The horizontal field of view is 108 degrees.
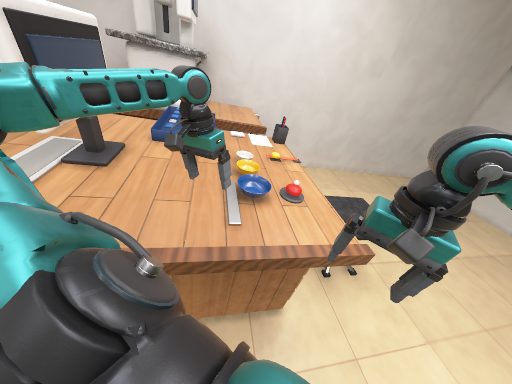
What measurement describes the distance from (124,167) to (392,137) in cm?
381.5

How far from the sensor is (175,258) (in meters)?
0.519

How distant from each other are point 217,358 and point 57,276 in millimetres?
83

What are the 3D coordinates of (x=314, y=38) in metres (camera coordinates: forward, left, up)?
(2.127, -0.674, 1.769)

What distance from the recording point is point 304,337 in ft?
3.662

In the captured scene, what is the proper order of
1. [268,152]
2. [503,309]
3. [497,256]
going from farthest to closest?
1. [497,256]
2. [503,309]
3. [268,152]

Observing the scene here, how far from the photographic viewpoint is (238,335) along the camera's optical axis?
1.057 m

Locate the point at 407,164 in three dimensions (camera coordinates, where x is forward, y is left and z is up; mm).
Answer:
(3589, -2945, 535)

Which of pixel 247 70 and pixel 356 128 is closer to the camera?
pixel 247 70

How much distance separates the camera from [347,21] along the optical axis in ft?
6.847

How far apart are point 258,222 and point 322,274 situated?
3.589 ft

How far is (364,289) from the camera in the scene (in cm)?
146.9

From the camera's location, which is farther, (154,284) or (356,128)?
(356,128)

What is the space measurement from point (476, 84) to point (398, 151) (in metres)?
1.318

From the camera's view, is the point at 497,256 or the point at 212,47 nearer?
the point at 212,47

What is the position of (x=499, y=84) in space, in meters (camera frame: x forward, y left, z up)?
(2.862, -3.775, 1.667)

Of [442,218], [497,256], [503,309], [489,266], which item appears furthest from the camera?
[497,256]

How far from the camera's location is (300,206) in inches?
33.59

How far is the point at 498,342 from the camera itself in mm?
1344

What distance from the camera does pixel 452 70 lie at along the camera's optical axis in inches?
103.79

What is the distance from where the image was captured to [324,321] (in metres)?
1.213

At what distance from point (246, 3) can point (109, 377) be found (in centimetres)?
265.5

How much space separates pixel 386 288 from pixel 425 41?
3.035 meters
